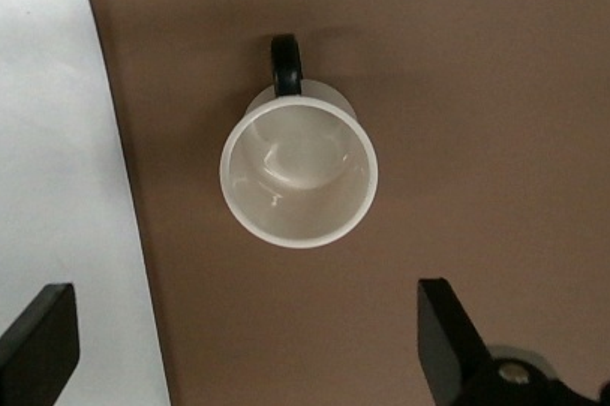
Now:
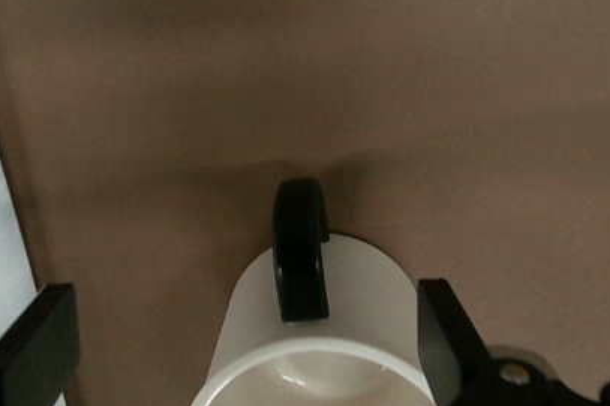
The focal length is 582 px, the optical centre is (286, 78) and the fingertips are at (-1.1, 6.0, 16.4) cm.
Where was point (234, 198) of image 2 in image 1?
[243, 58]
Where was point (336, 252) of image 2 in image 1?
[307, 84]
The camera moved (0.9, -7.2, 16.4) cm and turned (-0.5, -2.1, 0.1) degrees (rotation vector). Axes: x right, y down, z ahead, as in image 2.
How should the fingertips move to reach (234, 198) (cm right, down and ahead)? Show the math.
In image 1: (243, 58)
Lens distortion: small
With the camera's turn undone = (243, 58) rotated by (0.5, 2.1, -0.1) degrees = (264, 53)
Shift in y = 53 - 198 = -145 px
Pixels from centre = 53 - 78 = -25 px
Depth = (focal length * move down - pixels from centre * move ahead) / shift = (582 * (-7.2) - (-25) * 16.4) / (-145) = (-4190.4 - (-410)) / (-145) = -3780.4 / (-145) = 26.1 cm
Right of the camera = (x - centre x) * depth / focal length = (234 - 286) * 26.1 / 582 = -2.3 cm
Down from the camera = (y - centre y) * depth / focal length = (198 - 78) * 26.1 / 582 = 5.4 cm
Offset = (right, down, depth) - fingertips = (-2.3, 5.4, 26.1) - (-1.1, 6.0, 16.4) = (-1.2, -0.6, 9.7) cm
Would closing now pinch that exact spot? no
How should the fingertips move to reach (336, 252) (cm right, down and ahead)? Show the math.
In image 1: (307, 84)
Lens distortion: small
With the camera's turn undone = (307, 84) rotated by (0.5, 2.1, -0.1) degrees = (328, 79)
Shift in y = 79 - 252 = -173 px
Pixels from centre = 79 - 78 = 1 px
Depth = (focal length * move down - pixels from centre * move ahead) / shift = (582 * (-7.2) - 1 * 16.4) / (-173) = (-4190.4 - 16.4) / (-173) = -4206.8 / (-173) = 24.3 cm
Right of the camera = (x - centre x) * depth / focal length = (336 - 286) * 24.3 / 582 = 2.1 cm
Down from the camera = (y - centre y) * depth / focal length = (252 - 78) * 24.3 / 582 = 7.3 cm
Offset = (right, down, depth) - fingertips = (2.1, 7.3, 24.3) - (-1.1, 6.0, 16.4) = (3.2, 1.3, 7.9) cm
Would closing now pinch that exact spot? no
